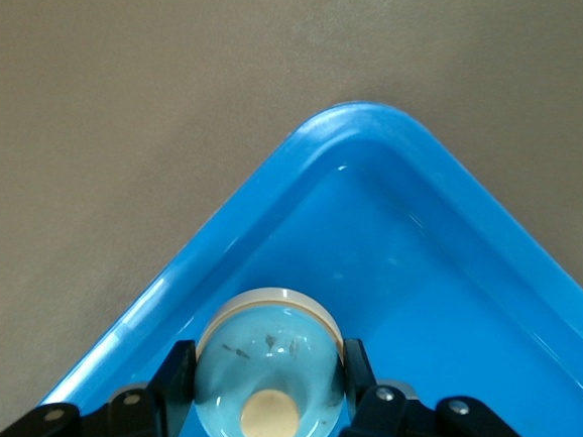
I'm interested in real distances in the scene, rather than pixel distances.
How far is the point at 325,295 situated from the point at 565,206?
125mm

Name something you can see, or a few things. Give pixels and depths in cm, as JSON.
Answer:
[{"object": "light-blue bell", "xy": [271, 350], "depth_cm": 13.5}, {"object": "tray", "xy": [392, 137], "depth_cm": 15.1}]

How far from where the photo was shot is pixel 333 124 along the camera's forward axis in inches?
5.84

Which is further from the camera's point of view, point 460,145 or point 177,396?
point 460,145

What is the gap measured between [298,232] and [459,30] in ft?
0.394

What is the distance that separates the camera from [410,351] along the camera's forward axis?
19.1cm

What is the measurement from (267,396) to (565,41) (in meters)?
0.203

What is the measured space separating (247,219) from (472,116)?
118mm

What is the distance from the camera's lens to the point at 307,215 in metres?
0.182

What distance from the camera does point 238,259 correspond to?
17.6 cm

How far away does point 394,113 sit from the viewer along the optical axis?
14.9cm

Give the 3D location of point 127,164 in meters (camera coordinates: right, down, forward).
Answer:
(-0.076, -0.025, 0.182)

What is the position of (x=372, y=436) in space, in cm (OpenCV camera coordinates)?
(1.9, 5.0, 8.9)

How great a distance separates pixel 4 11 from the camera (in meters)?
0.174

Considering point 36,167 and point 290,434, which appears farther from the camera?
point 36,167

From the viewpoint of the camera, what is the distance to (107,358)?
156 millimetres

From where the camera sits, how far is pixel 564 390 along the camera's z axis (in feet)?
0.636
